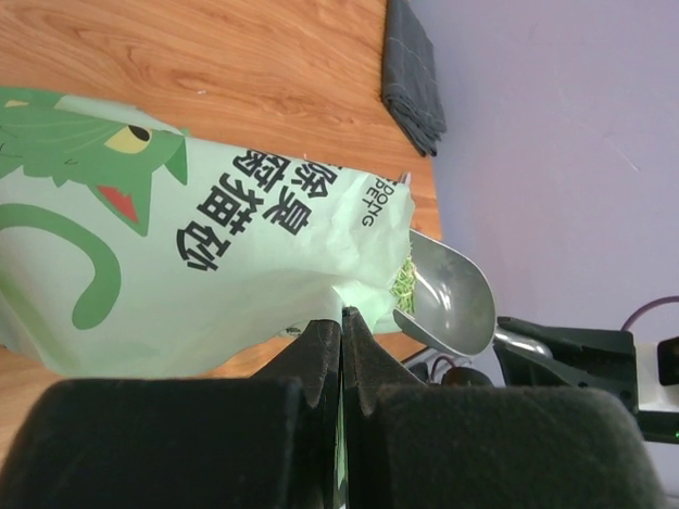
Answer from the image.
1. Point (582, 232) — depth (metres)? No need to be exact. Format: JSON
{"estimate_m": 0.73}
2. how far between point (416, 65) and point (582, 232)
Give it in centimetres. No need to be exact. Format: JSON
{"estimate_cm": 42}
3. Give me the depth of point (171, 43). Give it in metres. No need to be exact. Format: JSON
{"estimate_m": 0.40}
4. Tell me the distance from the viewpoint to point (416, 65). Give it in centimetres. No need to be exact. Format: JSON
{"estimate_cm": 77}
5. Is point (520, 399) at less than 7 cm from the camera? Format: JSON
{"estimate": true}
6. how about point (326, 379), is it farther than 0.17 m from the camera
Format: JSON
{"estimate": false}
